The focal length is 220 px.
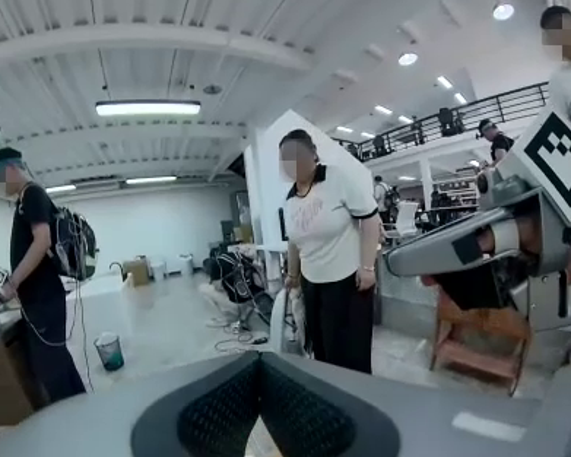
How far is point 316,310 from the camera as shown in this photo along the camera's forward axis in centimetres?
110.5

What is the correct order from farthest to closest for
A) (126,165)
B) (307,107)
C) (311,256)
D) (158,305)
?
(307,107) > (126,165) > (158,305) > (311,256)

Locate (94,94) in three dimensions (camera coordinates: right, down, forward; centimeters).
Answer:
(-206.1, -158.3, 172.8)

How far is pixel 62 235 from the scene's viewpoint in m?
0.80

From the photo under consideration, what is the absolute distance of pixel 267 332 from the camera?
6.687 feet

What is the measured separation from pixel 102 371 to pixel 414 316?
276.6 cm

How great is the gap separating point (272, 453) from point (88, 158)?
16.141 ft

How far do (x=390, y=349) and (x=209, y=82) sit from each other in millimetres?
3124

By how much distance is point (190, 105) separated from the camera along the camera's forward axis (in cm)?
216.2

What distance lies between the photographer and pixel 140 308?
113.81 inches

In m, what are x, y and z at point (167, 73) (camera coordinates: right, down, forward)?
(-1.200, -1.698, 1.906)

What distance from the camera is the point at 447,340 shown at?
1306mm

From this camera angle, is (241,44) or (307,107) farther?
(307,107)

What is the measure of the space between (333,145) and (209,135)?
3.24 metres

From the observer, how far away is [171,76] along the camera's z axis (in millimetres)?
1967

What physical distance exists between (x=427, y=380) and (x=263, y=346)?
1.31m

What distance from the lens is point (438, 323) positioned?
3.854 ft

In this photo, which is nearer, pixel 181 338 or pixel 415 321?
pixel 415 321

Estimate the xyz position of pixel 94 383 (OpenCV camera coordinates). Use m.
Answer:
(-1.502, 1.229, 1.105)

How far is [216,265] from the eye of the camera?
90.04 inches

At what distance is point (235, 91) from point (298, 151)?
2186 mm

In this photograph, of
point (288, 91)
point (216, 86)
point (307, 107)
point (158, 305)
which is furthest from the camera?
point (307, 107)

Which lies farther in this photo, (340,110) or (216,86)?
(340,110)
